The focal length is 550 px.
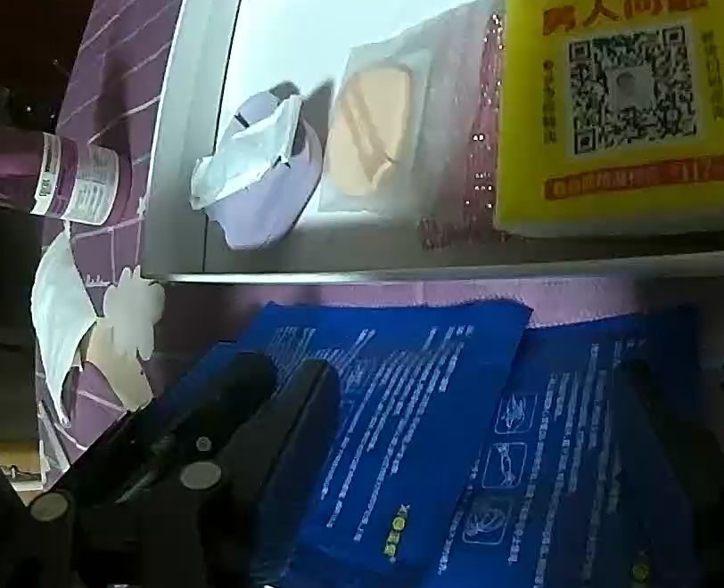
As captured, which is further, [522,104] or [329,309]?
[329,309]

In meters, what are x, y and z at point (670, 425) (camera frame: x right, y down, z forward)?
(0.053, 0.025, 0.084)

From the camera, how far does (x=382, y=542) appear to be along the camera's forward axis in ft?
0.433

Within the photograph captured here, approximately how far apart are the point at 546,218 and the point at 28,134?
1.130 ft

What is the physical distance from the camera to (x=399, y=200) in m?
0.184

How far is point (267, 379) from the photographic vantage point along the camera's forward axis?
196 mm

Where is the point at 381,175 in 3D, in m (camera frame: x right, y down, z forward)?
(0.006, -0.041, 0.190)

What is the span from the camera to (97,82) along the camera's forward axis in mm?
452

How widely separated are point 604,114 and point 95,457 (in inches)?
9.03

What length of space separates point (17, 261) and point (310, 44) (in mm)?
3141

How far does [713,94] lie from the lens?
0.095 metres

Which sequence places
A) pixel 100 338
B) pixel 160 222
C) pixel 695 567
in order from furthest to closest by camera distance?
pixel 100 338 → pixel 160 222 → pixel 695 567

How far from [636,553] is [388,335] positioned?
0.114 m

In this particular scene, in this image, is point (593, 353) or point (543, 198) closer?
point (543, 198)

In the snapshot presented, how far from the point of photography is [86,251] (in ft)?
1.366

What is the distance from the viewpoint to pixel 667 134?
0.101 meters

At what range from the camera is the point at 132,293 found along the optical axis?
1.149ft

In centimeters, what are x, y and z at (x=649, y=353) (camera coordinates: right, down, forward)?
(7.7, 1.8, 13.4)

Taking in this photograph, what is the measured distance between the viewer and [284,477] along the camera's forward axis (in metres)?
0.088

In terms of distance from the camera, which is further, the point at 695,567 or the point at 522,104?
the point at 522,104

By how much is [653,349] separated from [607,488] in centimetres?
4.5

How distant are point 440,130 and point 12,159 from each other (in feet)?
0.956

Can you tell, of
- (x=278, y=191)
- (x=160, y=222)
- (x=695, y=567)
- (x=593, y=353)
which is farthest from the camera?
(x=160, y=222)
